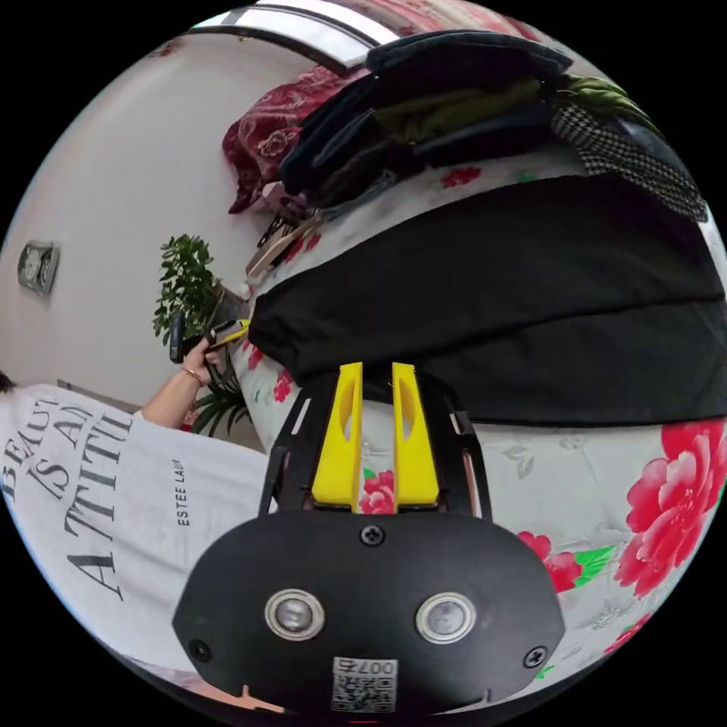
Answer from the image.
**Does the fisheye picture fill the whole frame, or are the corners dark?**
The corners are black because the picture is a circular fisheye view.

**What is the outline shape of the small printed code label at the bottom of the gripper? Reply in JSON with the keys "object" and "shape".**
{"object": "code label", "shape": "rectangular"}

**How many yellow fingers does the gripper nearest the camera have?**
Two

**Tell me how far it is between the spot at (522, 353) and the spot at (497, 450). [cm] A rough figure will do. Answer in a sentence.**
Going straight from the spot at (522, 353) to the spot at (497, 450) covers 9 cm.

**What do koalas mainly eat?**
Koalas mainly eat eucalyptus leaves.

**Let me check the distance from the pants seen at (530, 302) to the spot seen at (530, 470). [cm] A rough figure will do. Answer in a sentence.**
A string stretched from the pants seen at (530, 302) to the spot seen at (530, 470) would measure 15 cm.

